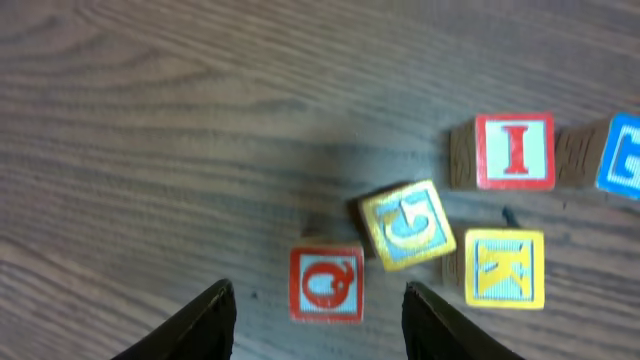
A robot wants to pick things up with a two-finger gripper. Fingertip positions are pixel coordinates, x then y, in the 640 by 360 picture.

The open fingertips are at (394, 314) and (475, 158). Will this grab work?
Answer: No

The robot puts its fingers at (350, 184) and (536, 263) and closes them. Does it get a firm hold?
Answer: Yes

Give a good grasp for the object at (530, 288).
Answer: [[408, 152], [462, 322]]

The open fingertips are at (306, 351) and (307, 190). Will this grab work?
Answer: Yes

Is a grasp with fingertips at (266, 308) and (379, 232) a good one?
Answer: No

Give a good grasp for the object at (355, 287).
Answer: [[314, 218], [334, 324]]

